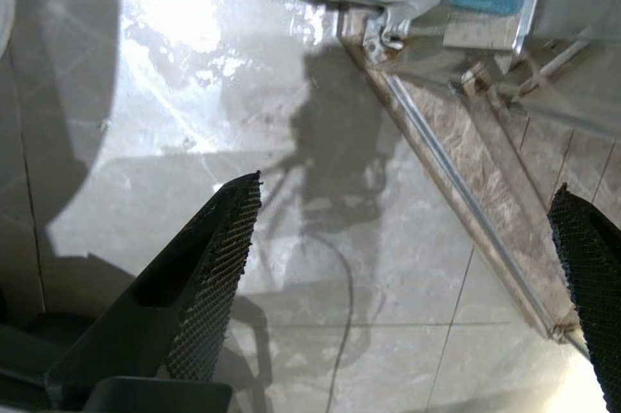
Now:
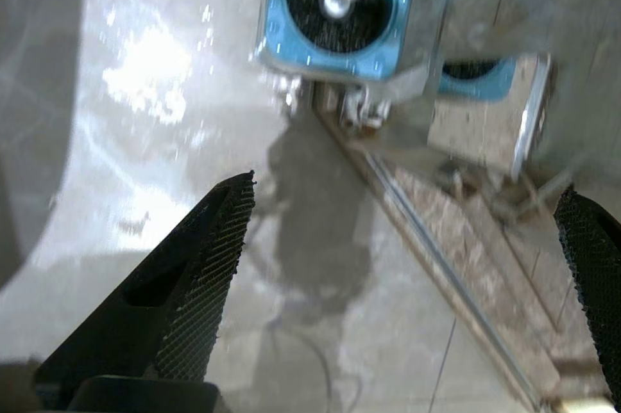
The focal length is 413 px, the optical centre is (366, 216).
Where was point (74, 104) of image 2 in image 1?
[118, 33]
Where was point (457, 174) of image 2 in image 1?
[469, 72]
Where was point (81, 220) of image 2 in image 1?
[129, 144]
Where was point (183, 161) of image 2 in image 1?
[218, 88]
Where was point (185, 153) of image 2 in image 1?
[219, 80]
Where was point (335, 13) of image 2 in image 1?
out of view
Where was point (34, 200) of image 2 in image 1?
[88, 124]
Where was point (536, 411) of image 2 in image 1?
[550, 336]
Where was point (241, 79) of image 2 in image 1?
[269, 6]
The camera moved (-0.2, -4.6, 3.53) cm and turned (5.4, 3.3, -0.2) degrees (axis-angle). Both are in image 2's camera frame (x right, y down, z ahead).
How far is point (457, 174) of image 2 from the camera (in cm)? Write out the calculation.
In image 1: (469, 72)
Lens distortion: small
With the camera's turn undone = (469, 72) rotated by (-5.4, -3.3, 0.2) degrees = (442, 116)
Disparity in y = 116 − 174 = -58 px
Pixels from centre = 116 − 216 = -100 px
Depth = (focal length × move down − pixels from centre × move ahead) ÷ disparity = (413 × (-4.6) − (-100) × 3.53) ÷ (-58) = (-1899.8 − (-353)) ÷ (-58) = -1546.8 ÷ (-58) = 26.7 cm
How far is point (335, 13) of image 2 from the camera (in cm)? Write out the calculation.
In image 1: out of view, so can't triangulate
Estimated depth ≈ 29.2 cm
